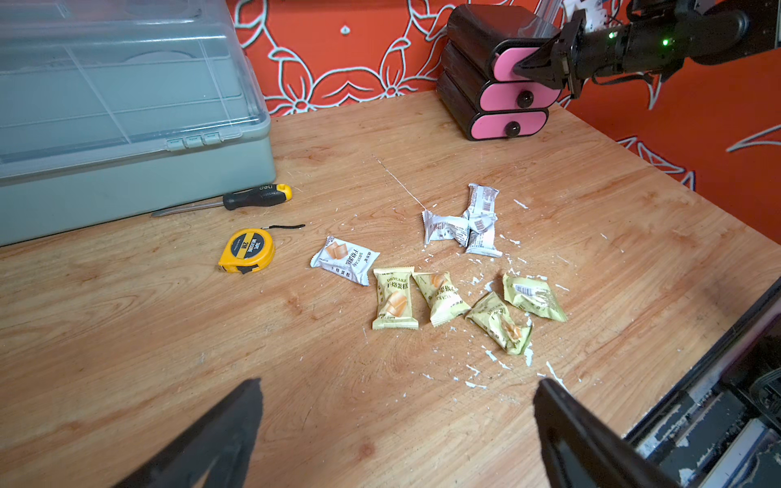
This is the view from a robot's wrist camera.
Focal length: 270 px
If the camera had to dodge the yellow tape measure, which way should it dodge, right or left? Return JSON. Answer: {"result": "right"}
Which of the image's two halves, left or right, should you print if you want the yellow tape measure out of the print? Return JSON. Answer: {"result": "right"}
